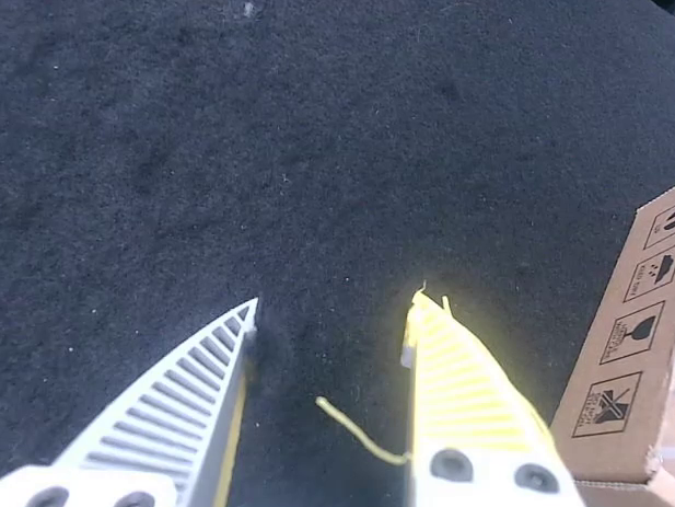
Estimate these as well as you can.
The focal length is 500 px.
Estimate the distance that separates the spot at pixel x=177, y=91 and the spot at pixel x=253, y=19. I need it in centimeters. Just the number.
5.8

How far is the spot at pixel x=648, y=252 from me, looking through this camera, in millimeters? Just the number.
205

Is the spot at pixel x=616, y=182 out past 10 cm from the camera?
yes

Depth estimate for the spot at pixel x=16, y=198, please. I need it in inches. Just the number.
6.6

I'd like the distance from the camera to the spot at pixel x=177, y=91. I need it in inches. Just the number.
8.0

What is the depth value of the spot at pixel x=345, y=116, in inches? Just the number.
8.7

